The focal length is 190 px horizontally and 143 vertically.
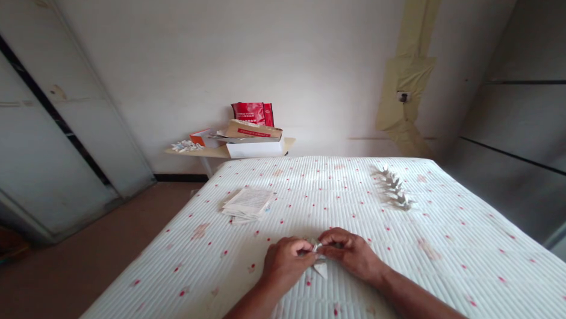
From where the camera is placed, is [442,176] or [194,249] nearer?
[194,249]

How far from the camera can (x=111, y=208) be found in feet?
5.307

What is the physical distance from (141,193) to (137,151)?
20.10 inches

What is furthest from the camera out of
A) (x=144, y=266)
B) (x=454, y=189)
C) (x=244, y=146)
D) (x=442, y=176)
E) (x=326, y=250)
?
(x=244, y=146)

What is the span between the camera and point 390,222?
44.0 centimetres

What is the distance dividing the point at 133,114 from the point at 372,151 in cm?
191.2

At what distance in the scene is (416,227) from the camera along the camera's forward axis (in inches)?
16.39

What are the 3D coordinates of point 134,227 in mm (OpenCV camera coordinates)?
(-1268, 764, 1801)

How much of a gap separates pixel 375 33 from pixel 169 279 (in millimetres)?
1505

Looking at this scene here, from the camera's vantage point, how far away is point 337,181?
62.8 centimetres

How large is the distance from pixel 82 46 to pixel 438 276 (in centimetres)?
218.0

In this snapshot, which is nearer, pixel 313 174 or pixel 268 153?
pixel 313 174

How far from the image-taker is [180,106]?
1.484 meters

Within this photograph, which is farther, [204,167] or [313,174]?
[204,167]

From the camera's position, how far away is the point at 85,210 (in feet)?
4.637

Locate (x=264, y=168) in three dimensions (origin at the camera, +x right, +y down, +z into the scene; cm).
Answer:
(-6.7, 4.4, 74.7)

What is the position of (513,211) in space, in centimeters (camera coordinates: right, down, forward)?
(103.5, 30.8, 78.1)

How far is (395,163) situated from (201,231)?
2.258 ft

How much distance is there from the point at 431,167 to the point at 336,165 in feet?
1.123

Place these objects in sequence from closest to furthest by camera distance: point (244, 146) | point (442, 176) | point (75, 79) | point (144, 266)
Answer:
1. point (144, 266)
2. point (442, 176)
3. point (244, 146)
4. point (75, 79)

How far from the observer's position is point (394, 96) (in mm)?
1139

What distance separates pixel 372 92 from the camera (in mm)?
1153

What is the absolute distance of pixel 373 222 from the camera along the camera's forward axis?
445 millimetres
